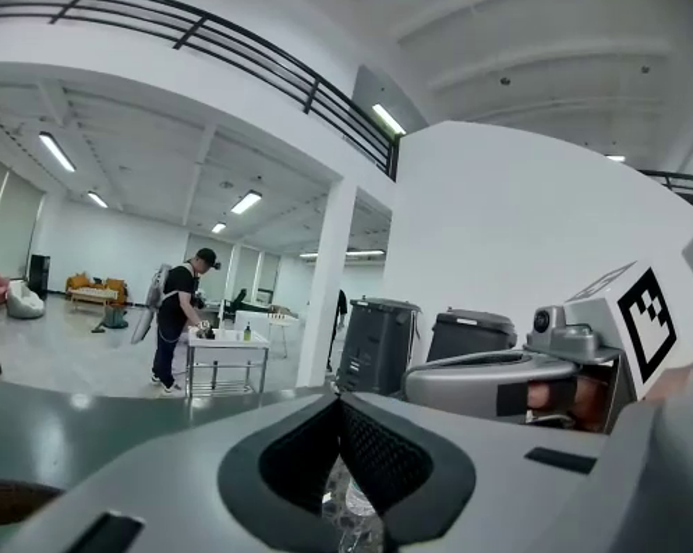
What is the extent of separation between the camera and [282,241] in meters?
5.105

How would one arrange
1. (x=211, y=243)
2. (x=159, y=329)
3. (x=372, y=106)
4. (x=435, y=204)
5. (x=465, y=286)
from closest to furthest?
(x=159, y=329) < (x=465, y=286) < (x=435, y=204) < (x=372, y=106) < (x=211, y=243)

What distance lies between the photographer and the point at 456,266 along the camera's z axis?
2103mm

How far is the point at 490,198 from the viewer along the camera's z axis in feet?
6.482

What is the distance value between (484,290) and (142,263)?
6.485m

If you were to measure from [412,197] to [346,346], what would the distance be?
2.062 meters

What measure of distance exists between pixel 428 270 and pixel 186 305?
8.067 feet

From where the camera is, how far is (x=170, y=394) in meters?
1.460

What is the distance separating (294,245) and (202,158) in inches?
127.21

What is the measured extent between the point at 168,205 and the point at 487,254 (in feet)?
18.840

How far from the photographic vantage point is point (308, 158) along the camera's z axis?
1.922 meters

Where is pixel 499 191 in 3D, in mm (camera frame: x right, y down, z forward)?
(1626, -921, 1911)

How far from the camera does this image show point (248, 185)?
2.995 m

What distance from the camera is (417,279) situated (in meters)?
2.370

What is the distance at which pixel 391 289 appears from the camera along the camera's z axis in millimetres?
2583

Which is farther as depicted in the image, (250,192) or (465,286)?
(250,192)

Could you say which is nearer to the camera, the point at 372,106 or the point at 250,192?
the point at 250,192

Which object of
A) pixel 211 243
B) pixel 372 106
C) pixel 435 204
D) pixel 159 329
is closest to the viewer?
pixel 159 329

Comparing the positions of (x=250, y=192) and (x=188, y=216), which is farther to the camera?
(x=188, y=216)

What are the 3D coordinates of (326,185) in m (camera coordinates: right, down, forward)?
(-0.266, -1.286, 2.858)

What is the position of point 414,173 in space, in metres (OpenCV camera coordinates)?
(0.939, -1.420, 2.700)

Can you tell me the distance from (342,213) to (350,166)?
576mm

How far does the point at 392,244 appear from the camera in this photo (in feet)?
8.927
